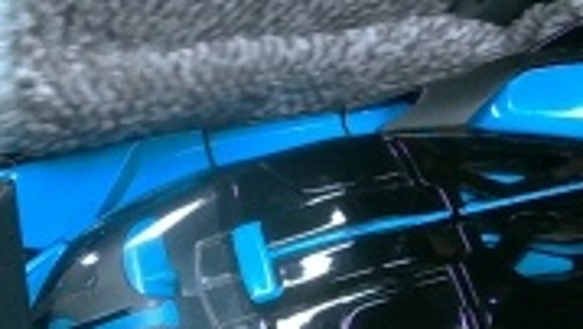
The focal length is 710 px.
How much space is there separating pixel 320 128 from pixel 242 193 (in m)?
0.02

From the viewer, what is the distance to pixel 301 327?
92mm

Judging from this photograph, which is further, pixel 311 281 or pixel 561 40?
pixel 561 40

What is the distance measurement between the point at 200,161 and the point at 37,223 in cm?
2.8

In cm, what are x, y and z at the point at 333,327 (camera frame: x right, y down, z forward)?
(0.5, 2.1, 9.3)

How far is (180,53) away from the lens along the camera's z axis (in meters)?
0.12

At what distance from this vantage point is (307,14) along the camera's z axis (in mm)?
129

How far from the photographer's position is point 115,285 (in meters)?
0.10

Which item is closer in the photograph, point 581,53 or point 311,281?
point 311,281

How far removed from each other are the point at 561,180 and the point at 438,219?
0.02 m

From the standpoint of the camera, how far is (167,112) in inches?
4.55

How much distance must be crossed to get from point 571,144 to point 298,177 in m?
0.05

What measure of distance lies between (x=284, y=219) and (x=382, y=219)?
0.01 m

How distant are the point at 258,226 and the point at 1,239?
0.111ft

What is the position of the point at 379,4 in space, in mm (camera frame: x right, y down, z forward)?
(16, -30, 135)

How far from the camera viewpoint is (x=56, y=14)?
109 mm

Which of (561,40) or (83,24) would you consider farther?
(561,40)

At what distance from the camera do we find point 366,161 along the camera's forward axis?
0.354ft

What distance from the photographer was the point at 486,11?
140mm

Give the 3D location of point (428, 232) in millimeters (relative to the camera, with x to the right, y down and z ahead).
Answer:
(19, 10, 100)

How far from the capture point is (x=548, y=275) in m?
0.10
